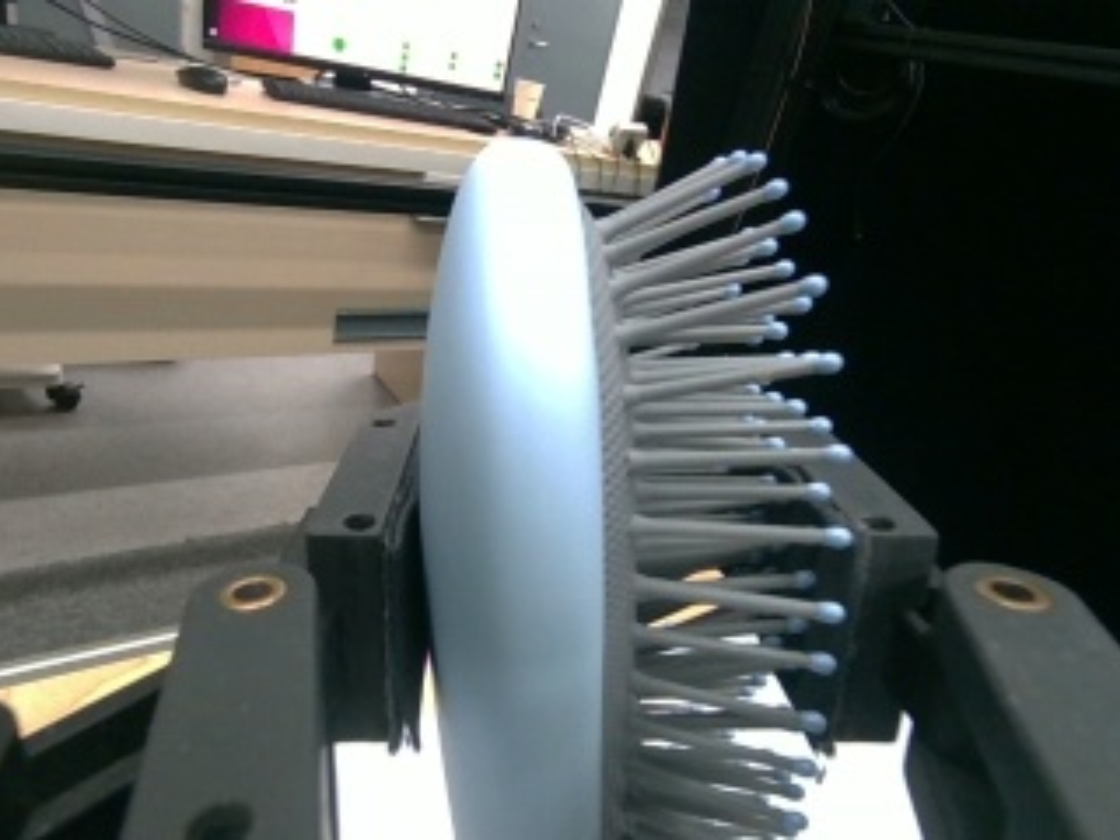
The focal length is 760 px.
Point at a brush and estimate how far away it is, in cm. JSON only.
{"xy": [614, 484], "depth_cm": 7.2}
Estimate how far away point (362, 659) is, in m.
0.079
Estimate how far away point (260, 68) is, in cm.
143.2
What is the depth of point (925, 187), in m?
1.205
